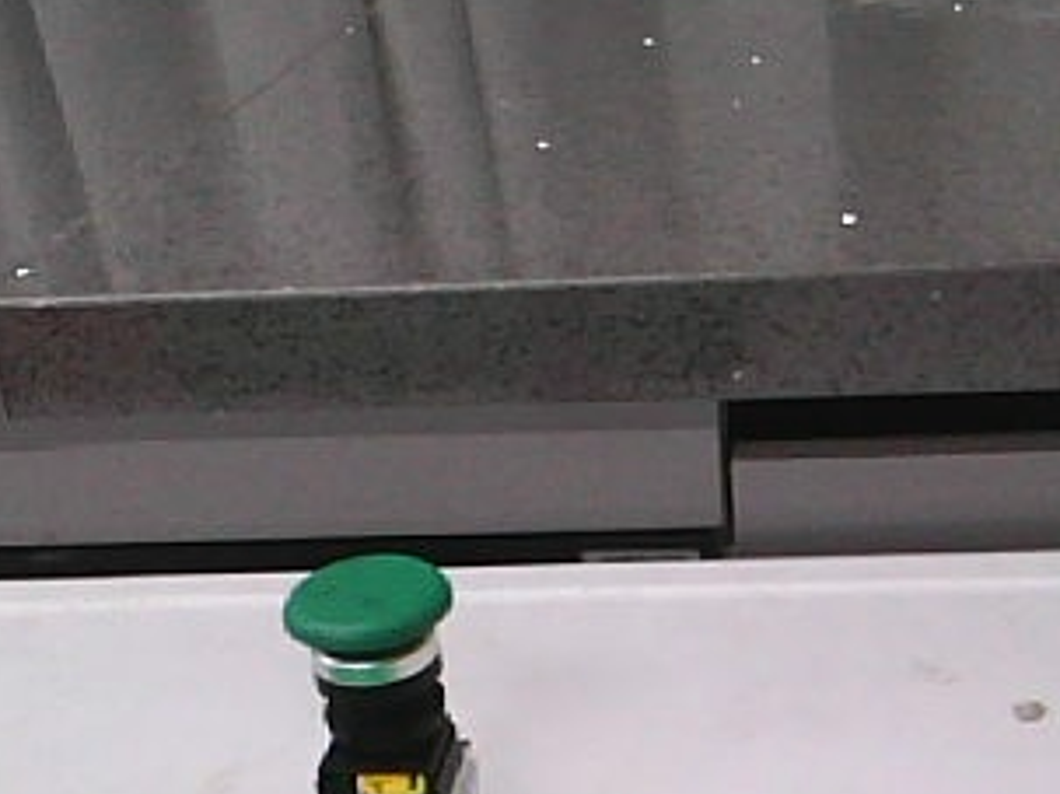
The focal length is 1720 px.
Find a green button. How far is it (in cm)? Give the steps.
Pixel: (369, 606)
Edge pixels: (285, 605), (449, 605)
Size in the image = 449 - 285 = 164 px
Real size: about 3.7 cm
Distance from the camera = focal length * real size / size in the image = 1720 * 3.7 / 164 = 38.8 cm
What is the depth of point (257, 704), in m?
0.500
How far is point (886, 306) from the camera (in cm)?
50.1
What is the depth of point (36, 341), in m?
0.530
